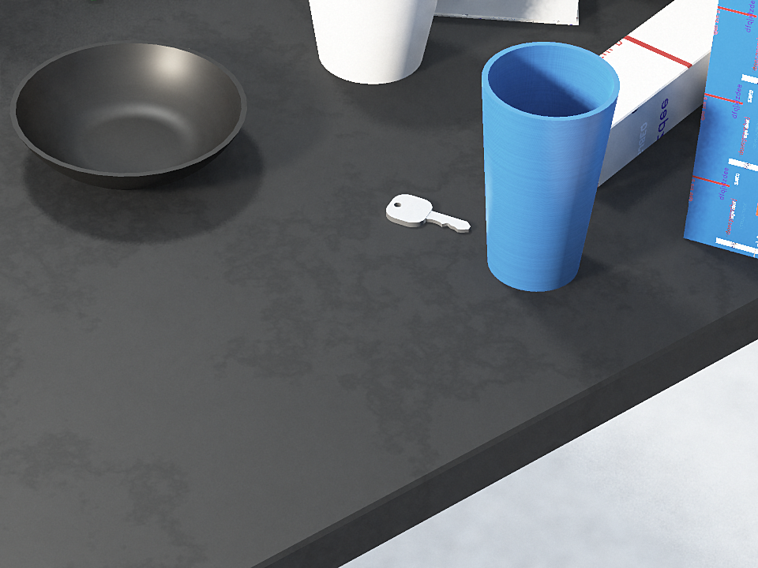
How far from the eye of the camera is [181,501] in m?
1.074

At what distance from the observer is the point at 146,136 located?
1.282 metres

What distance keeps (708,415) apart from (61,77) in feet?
3.969

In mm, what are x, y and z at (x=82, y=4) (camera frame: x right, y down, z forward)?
(-173, -163, 1388)

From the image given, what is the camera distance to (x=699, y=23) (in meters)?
1.328

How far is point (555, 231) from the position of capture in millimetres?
1170

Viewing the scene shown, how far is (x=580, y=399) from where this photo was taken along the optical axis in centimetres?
114.0

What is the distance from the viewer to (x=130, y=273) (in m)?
1.198

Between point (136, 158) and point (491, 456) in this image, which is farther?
point (136, 158)

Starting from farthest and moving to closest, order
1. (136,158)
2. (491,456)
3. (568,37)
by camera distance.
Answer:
(568,37)
(136,158)
(491,456)

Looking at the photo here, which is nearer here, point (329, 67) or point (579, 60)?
point (579, 60)

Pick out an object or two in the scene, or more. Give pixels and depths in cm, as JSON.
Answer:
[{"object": "key", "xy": [420, 214], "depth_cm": 123.9}]

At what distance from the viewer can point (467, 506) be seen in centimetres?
225.5

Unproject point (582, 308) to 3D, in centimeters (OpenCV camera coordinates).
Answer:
(10.2, 1.2, 118.9)

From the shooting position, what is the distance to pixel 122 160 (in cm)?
126.5

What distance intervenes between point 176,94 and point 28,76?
0.268 ft

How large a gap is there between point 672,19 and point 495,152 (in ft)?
0.739

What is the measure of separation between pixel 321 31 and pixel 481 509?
3.283 ft
